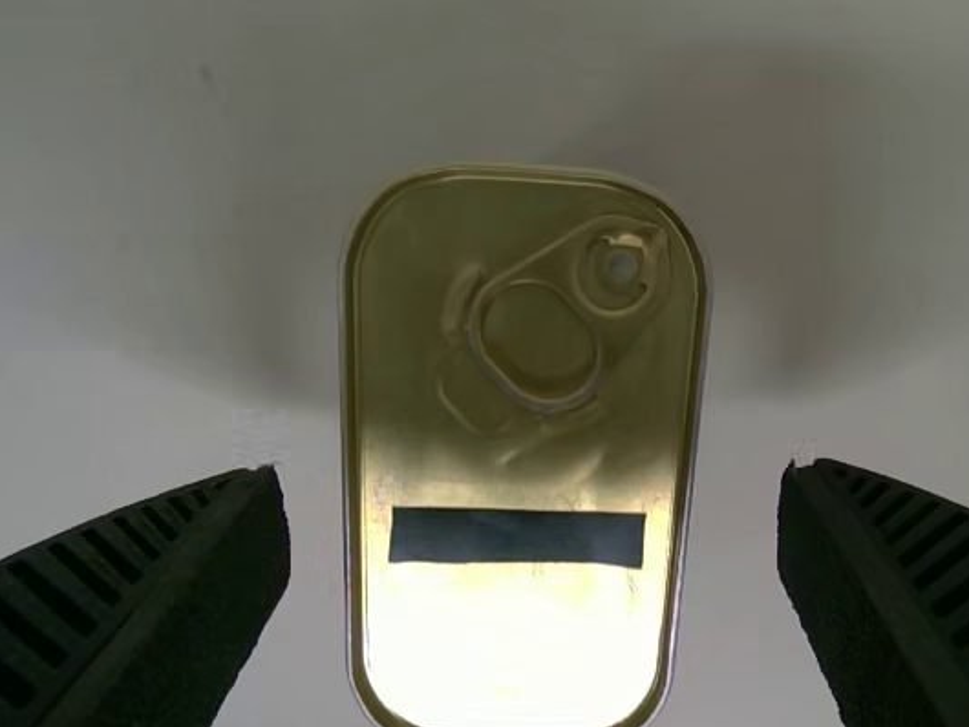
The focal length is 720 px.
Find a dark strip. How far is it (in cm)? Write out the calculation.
Position in the image: (514, 537)
Edges: (391, 533), (643, 540)
Span in the image = √((643 - 391)² + (540 - 533)²) = 252 px
Actual span ≈ 4.3 cm
Depth = focal length × actual span / span in the image = 720 × 4.3 / 252 = 12.3 cm
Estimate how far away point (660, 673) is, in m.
0.130
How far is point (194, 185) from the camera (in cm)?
14.7
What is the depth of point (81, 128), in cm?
14.4
